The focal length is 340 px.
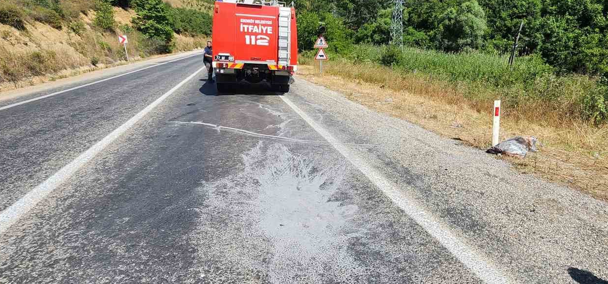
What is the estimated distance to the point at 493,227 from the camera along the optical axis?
2680 mm

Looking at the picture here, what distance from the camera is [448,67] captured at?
18.9 m

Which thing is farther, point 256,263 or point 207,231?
point 207,231

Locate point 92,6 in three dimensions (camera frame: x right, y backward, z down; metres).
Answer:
(-21.34, -36.98, -13.83)

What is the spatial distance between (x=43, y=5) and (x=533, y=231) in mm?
32329

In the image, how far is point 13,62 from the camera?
583 inches

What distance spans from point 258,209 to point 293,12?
9.07 meters

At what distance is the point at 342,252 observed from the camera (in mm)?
2391

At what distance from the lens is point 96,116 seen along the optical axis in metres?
7.15

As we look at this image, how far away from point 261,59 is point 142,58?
2712cm

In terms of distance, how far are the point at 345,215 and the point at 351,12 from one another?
80.0m

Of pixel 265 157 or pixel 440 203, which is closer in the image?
pixel 440 203

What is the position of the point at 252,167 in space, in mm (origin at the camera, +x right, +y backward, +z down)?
(-607, -4225, 304)

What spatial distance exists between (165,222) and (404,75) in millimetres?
14265

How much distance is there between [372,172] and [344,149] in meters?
1.03

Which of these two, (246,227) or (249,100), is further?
(249,100)

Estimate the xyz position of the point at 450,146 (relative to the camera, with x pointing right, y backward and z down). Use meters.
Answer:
(2.37, -5.29, 0.07)

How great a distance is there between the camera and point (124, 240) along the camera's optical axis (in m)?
2.62

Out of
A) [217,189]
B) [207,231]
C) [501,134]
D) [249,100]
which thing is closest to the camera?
[207,231]

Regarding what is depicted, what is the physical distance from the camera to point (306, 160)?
4.47 meters

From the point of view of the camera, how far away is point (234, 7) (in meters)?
10.4

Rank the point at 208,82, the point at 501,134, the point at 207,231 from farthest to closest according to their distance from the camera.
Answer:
the point at 208,82, the point at 501,134, the point at 207,231

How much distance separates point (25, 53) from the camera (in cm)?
1676
